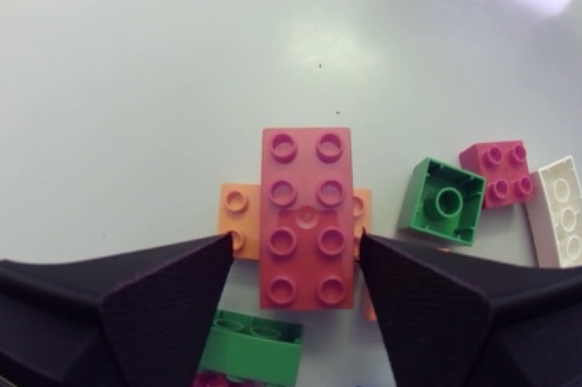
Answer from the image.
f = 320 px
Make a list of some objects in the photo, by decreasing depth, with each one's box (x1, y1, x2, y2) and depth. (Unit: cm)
green toy brick: [397, 158, 486, 246]; 12.7 cm
orange toy brick: [218, 183, 260, 259]; 12.5 cm
red toy brick: [460, 141, 535, 208]; 12.5 cm
orange toy brick: [353, 189, 372, 257]; 12.3 cm
red toy brick: [260, 128, 354, 311]; 10.3 cm
green toy brick: [200, 309, 303, 387]; 10.1 cm

